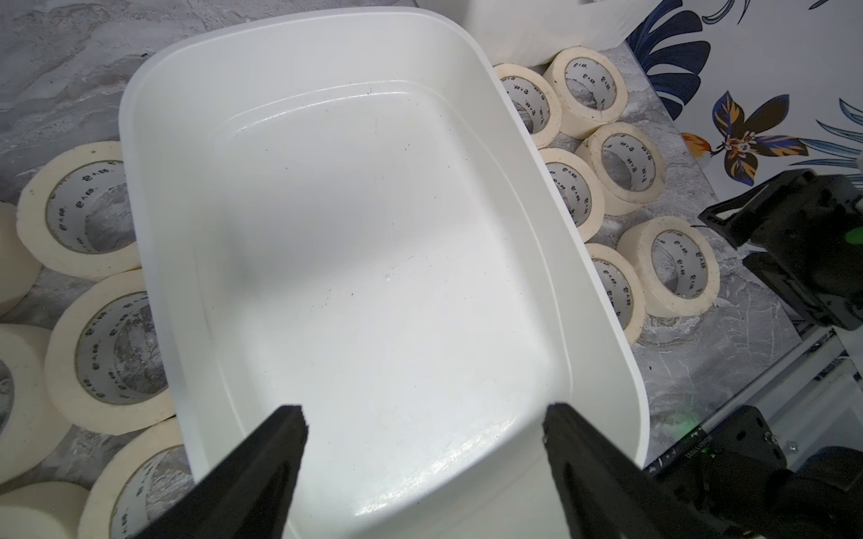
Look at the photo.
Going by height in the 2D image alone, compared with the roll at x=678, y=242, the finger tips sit lower.
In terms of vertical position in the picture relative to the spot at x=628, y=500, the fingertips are further up.
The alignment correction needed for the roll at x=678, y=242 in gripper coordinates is 32.3cm to the right and 7.4cm down.
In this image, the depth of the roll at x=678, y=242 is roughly 38.4cm.
